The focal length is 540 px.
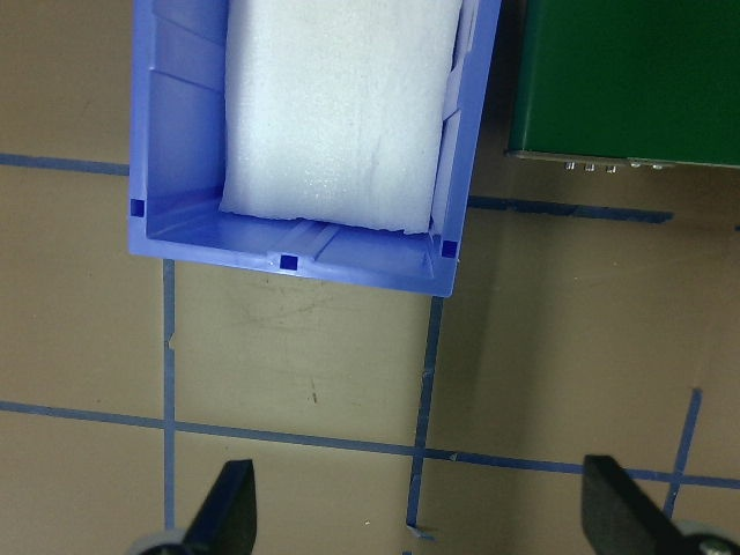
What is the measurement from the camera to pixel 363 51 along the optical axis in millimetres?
407

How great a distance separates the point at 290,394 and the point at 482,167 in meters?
0.275

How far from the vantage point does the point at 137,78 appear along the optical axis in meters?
0.319

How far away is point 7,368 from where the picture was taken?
1.733 feet

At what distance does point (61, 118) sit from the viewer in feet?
1.512

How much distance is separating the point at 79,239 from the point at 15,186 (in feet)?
0.232

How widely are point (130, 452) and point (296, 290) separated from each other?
248mm

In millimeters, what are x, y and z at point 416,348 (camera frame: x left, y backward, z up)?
(-34, -498, -66)

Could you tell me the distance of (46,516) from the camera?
57.2cm

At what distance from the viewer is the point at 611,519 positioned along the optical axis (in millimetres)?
121

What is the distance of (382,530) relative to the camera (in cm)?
55.1

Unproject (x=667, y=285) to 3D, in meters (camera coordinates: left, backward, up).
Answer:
(-0.250, -0.469, -0.007)

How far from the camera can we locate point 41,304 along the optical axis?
508mm

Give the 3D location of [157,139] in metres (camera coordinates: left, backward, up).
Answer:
(0.139, -0.339, 0.087)

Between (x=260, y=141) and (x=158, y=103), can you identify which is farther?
(x=260, y=141)

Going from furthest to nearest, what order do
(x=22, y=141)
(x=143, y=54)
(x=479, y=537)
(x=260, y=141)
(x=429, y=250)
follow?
1. (x=479, y=537)
2. (x=22, y=141)
3. (x=260, y=141)
4. (x=429, y=250)
5. (x=143, y=54)

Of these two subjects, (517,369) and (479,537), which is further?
(479,537)

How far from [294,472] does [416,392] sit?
15.1 cm

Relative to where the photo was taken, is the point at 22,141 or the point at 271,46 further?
the point at 22,141

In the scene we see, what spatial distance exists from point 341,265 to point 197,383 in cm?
26.3

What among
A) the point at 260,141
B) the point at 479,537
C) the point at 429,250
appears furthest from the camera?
the point at 479,537

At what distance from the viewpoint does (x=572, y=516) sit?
0.535m

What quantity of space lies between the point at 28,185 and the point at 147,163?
22.7 centimetres
